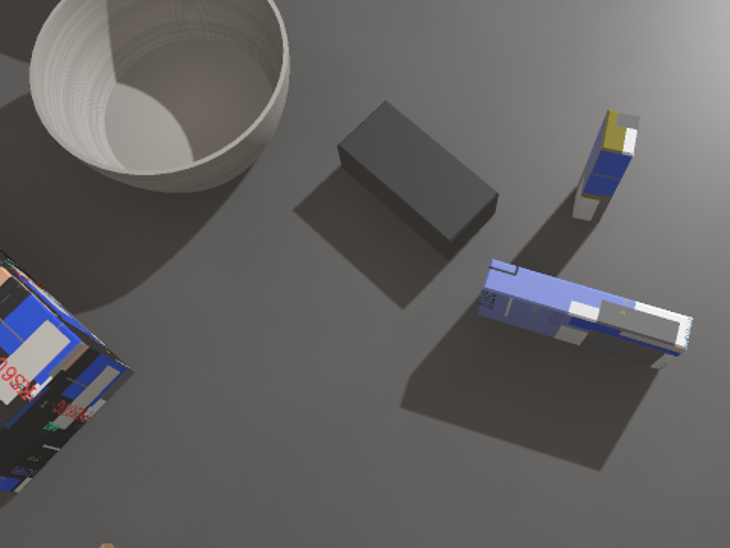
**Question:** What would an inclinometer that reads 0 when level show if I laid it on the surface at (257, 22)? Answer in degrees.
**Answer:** 74

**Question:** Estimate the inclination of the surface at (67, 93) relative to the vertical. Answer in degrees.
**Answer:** 16

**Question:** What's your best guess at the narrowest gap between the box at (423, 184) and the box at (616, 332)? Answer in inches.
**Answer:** 0.7

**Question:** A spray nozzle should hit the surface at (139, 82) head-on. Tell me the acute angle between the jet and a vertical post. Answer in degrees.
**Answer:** 0

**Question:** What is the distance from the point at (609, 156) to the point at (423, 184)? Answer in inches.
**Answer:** 3.0

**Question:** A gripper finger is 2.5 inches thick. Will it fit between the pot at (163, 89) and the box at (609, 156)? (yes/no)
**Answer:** Yes

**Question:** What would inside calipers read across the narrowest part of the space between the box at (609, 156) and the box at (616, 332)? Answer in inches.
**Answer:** 1.6

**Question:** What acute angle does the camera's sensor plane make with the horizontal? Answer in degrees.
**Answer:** 19

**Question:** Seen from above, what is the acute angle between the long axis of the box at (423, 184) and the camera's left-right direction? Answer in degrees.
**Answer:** 44

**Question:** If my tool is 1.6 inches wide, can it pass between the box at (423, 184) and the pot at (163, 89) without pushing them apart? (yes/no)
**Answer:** No

